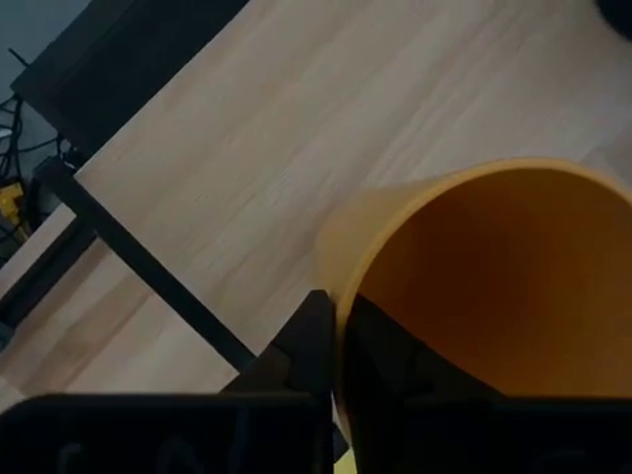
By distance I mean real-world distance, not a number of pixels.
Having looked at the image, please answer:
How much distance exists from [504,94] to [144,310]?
0.319m

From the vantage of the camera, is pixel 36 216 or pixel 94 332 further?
pixel 36 216

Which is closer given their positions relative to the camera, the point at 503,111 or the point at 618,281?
the point at 618,281

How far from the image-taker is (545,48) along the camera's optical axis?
24.9cm

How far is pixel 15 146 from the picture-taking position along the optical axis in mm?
1032

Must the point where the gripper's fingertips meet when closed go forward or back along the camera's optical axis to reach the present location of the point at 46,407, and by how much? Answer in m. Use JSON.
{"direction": "back", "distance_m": 0.076}

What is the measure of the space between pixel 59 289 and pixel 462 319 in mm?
337

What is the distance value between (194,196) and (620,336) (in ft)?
0.599

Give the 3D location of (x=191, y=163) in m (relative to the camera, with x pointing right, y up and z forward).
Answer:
(-0.064, 0.037, 0.216)

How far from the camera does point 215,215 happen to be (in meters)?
0.220

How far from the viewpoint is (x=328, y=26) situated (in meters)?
0.227

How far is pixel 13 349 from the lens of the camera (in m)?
0.352

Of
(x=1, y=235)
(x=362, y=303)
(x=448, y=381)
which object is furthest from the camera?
(x=1, y=235)

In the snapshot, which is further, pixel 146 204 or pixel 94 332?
pixel 94 332

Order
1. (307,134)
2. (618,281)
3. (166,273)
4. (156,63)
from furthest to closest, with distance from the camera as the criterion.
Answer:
(156,63), (307,134), (166,273), (618,281)

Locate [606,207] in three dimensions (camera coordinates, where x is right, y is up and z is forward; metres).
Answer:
(0.072, 0.007, 0.108)

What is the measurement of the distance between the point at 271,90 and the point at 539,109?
15.4cm

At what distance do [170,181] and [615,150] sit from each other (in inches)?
16.60

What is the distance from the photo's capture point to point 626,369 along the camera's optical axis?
11.3 cm

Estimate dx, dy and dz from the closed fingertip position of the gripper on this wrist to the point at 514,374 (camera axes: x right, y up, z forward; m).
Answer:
(0.057, -0.024, 0.028)

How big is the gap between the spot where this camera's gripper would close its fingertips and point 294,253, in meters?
0.123

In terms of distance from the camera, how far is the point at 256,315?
0.750 feet

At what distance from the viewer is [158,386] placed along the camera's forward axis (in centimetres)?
36.8

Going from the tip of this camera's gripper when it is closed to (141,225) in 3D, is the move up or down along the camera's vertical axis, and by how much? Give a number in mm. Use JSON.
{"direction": "up", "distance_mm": 26}

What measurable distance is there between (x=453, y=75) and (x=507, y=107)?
0.037 metres

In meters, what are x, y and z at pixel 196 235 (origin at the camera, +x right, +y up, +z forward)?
(-0.062, 0.001, 0.218)

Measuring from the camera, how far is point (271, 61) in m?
0.222
